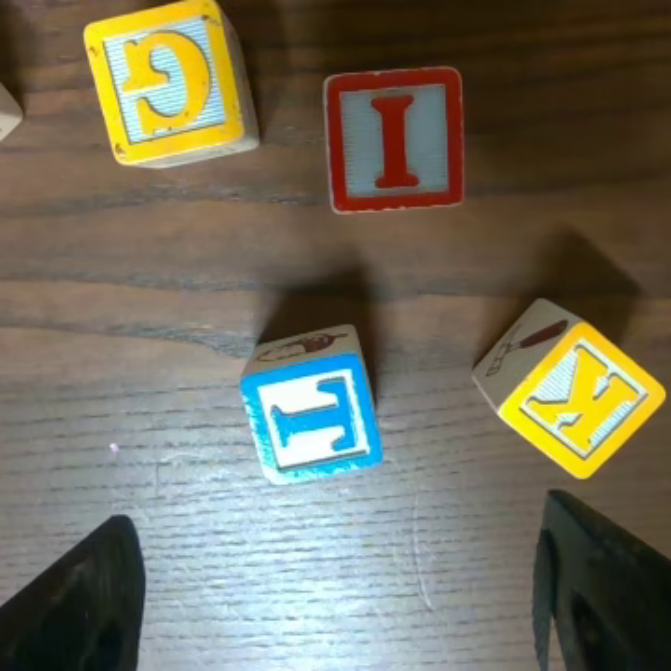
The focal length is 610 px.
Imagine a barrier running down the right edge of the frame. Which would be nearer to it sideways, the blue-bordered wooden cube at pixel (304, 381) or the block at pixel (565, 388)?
the block
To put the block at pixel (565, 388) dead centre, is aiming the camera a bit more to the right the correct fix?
yes
